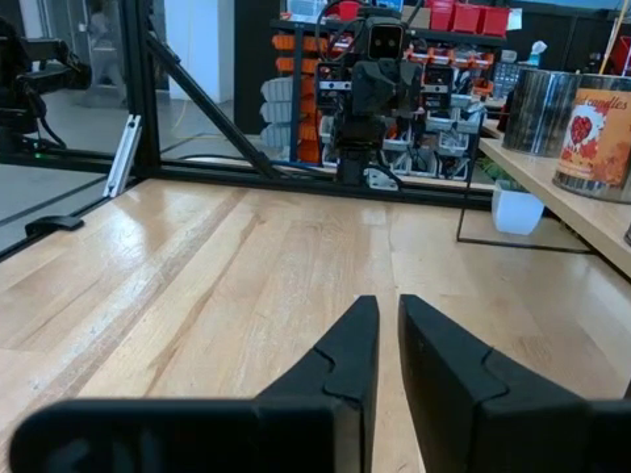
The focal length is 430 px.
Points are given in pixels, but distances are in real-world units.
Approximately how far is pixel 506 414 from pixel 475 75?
7.881 feet

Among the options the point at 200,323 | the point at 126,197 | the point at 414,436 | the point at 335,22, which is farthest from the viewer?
the point at 335,22

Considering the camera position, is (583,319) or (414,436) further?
(583,319)

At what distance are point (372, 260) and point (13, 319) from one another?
0.36m

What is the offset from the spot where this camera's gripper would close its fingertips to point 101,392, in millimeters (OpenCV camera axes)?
(-169, 91, 201)

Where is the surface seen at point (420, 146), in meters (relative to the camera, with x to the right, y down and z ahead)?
(0.592, -0.507, 2.355)

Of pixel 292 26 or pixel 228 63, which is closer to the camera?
pixel 292 26

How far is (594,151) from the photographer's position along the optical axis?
30.8cm

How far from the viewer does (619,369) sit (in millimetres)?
354

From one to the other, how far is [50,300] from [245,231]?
0.794ft

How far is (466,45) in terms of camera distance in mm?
2111

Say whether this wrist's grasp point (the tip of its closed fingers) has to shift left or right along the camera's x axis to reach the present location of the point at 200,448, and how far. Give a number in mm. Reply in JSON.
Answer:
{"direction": "left", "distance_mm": 28}

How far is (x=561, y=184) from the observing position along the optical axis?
33.6cm

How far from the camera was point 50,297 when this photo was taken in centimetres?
41.6

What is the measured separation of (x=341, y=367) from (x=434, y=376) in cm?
1.9

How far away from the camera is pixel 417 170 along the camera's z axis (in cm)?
240.6

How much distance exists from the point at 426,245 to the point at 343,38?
79.25 inches

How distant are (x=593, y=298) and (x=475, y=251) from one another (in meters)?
0.15

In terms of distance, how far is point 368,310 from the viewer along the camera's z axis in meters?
0.09

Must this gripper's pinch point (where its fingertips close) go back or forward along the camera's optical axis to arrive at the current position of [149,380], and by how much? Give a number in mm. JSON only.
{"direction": "forward", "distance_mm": 214}

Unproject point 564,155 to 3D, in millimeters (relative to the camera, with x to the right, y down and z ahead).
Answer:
(206, -67, 335)

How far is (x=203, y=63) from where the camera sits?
16.450 ft

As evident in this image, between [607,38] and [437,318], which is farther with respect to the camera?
[607,38]

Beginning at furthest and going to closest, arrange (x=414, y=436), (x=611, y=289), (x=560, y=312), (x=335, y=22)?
(x=335, y=22), (x=611, y=289), (x=560, y=312), (x=414, y=436)

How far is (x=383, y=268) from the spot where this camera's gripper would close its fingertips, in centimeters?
40.5

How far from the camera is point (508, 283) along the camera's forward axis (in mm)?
493

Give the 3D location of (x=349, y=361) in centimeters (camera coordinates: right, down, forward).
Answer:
(0.6, 2.0, 6.8)
